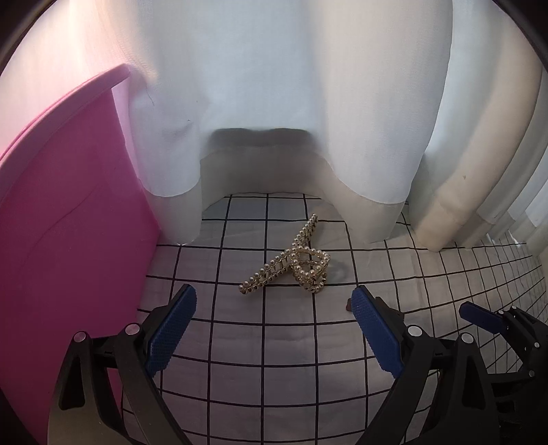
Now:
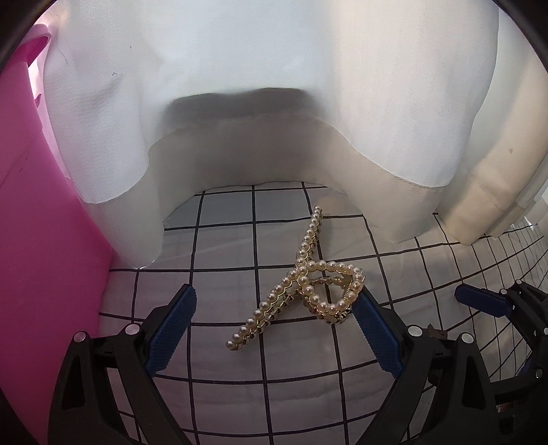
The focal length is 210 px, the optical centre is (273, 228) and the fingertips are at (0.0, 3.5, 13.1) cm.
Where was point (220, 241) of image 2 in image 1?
[241, 230]
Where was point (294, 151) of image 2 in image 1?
[298, 173]
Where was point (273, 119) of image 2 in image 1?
[284, 149]
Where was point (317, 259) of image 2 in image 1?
[307, 248]
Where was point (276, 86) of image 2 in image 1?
[286, 127]
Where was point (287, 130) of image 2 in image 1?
[294, 157]
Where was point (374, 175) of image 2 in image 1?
[347, 194]
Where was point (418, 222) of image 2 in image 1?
[382, 229]
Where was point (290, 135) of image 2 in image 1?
[296, 161]
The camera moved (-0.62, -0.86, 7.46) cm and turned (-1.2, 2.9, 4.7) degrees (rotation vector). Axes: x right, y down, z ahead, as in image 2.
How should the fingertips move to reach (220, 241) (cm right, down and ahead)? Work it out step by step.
In image 1: (241, 230)
Lens distortion: small
With the camera's turn undone = (241, 230) rotated by (1.2, -2.9, -4.7) degrees = (230, 229)
Disparity in y = 229 - 241 = -12 px
Pixels from centre = 229 - 228 = 1 px
Depth = (focal length × move down - pixels from centre × move ahead) / disparity = (210 × (-0.86) - 1 × 7.46) / (-12) = (-180.6 - 7.46) / (-12) = -188.06 / (-12) = 15.7 cm
Right of the camera = (x - centre x) × depth / focal length = (220 - 273) × 15.7 / 210 = -4.0 cm
Down from the camera = (y - centre y) × depth / focal length = (241 - 228) × 15.7 / 210 = 1.0 cm
Offset = (right, down, depth) - fingertips = (-4.0, 1.0, 15.7) - (0.0, 3.5, 13.1) = (-4.0, -2.5, 2.6) cm
Would the fingertips close on that exact spot? no
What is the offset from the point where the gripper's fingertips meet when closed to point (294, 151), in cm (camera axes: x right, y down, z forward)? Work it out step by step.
In image 1: (298, 173)
Lens distortion: too large to triangulate
Depth by eye ≈ 17.1 cm
Right of the camera ≈ 1.8 cm
Down from the camera ≈ -6.5 cm
Offset = (right, down, depth) - fingertips = (1.8, -6.5, 17.1) - (0.0, 3.5, 13.1) = (1.8, -10.0, 4.0) cm
Would the fingertips close on that exact spot? no
